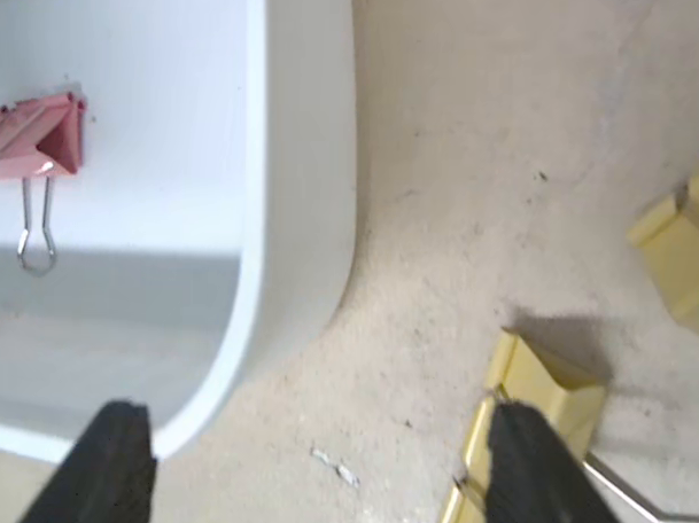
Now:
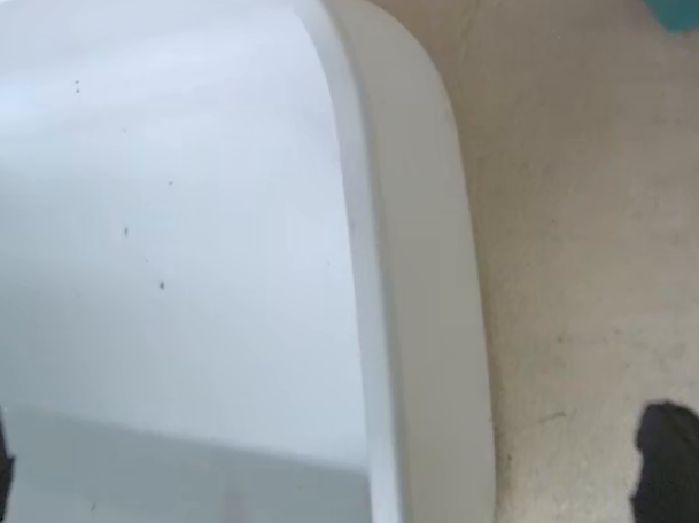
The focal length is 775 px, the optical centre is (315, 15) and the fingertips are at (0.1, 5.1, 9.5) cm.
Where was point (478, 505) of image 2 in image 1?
[334, 260]
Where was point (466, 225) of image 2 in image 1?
[349, 40]
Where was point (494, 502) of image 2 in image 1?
[350, 265]
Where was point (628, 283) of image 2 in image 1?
[470, 85]
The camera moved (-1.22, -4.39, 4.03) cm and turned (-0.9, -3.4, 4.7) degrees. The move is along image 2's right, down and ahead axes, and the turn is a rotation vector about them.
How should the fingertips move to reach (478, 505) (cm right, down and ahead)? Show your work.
In image 1: (334, 260)
Lens distortion: small
With the camera's turn undone = (334, 260) rotated by (0.9, 3.4, -4.7) degrees = (399, 243)
Parallax in y = 243 - 505 = -262 px
Pixels from centre = 243 - 15 = 228 px
Depth = (focal length * move down - pixels from centre * move ahead) / parallax = (775 * (-4.39) - 228 * 4.03) / (-262) = (-3402.25 - 918.84) / (-262) = -4321.09 / (-262) = 16.5 cm
Right of the camera ≈ 3.5 cm
Down from the camera ≈ 9.8 cm
Offset = (right, down, depth) - fingertips = (3.5, 9.8, 16.5) - (0.1, 5.1, 9.5) = (3.4, 4.7, 7.0) cm
Between the fingers? no
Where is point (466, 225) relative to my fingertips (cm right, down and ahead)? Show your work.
In image 1: (349, 40)
Lens distortion: small
With the camera's turn undone = (349, 40) rotated by (0.9, 3.4, -4.7) degrees = (397, 23)
Parallax in y = 23 - 225 = -202 px
Pixels from centre = 23 - 15 = 8 px
Depth = (focal length * move down - pixels from centre * move ahead) / parallax = (775 * (-4.39) - 8 * 4.03) / (-202) = (-3402.25 - 32.24) / (-202) = -3434.49 / (-202) = 17.0 cm
Right of the camera ≈ 3.3 cm
Down from the camera ≈ 4.3 cm
Offset = (right, down, depth) - fingertips = (3.3, 4.3, 17.0) - (0.1, 5.1, 9.5) = (3.2, -0.8, 7.5) cm
Between the fingers? no
